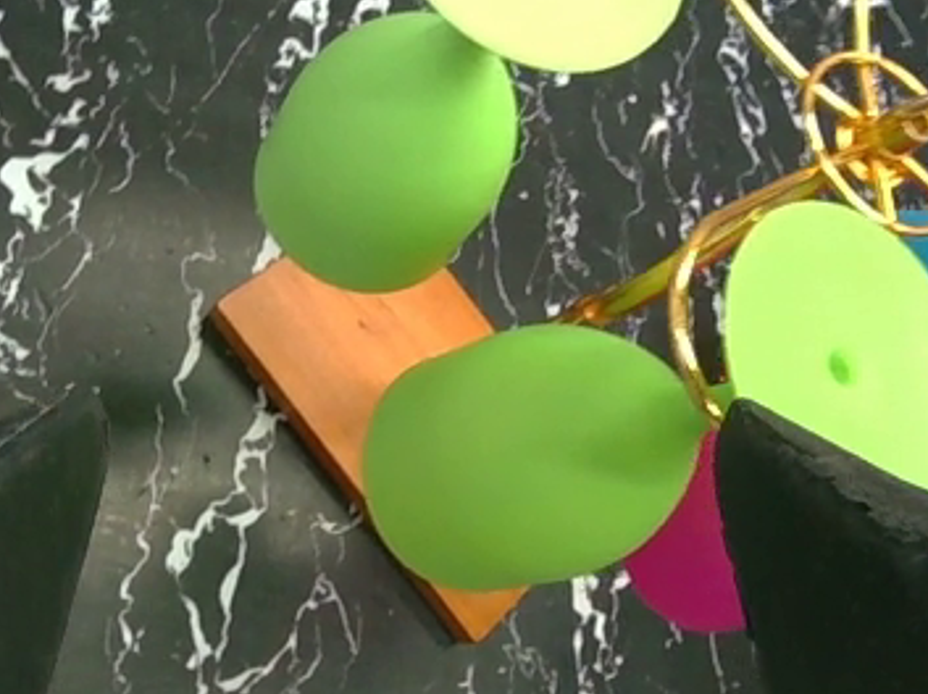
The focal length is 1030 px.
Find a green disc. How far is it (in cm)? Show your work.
Pixel: (532, 450)
Endpoints: (504, 332), (565, 577)
Span in pixels = √((565 - 504)² + (577 - 332)²) = 252 px
Actual span ≈ 7.2 cm
Distance = focal length · actual span / span in pixels = 1030 · 7.2 / 252 = 29.4 cm
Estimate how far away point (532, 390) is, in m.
0.28
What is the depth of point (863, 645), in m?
0.10
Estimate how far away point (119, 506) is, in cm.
47.3
